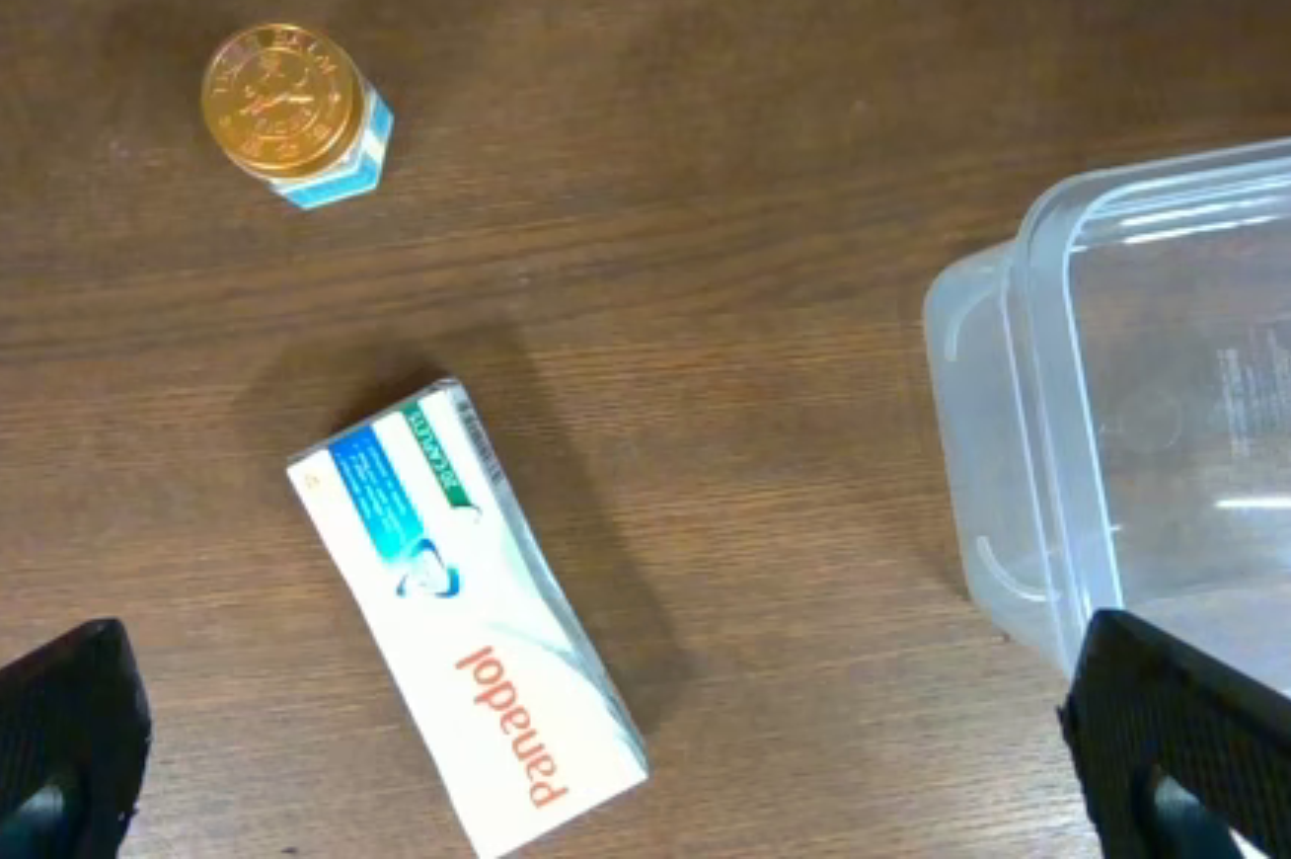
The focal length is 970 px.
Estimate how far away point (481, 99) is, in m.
0.295
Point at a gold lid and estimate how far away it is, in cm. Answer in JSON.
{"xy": [279, 99], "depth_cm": 24.1}
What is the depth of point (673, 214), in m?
0.295
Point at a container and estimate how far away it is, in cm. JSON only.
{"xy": [1248, 345], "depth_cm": 29.8}
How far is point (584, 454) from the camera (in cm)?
29.0
